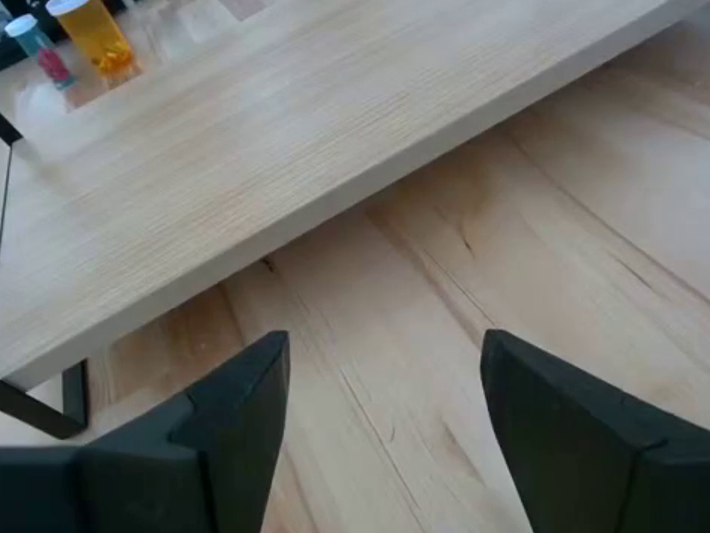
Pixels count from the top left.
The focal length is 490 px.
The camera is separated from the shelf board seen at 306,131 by 22.1 cm.
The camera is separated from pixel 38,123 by 45.6 cm.
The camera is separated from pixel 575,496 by 7.1 cm.
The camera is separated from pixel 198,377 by 20.8 cm.
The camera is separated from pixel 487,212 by 22.0 cm.
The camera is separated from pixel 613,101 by 24.3 cm.
